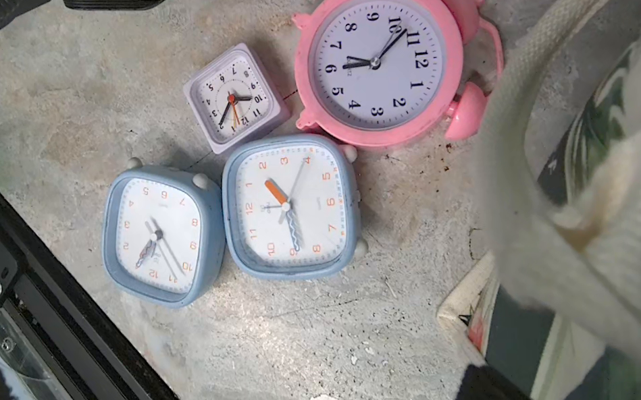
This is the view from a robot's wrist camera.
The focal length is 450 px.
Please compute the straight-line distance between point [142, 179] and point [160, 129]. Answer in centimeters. 6.1 cm
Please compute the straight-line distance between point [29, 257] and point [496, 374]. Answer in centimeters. 41.6 cm
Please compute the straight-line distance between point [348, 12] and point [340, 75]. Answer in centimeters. 4.2 cm
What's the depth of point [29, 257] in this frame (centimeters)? 38.9 cm
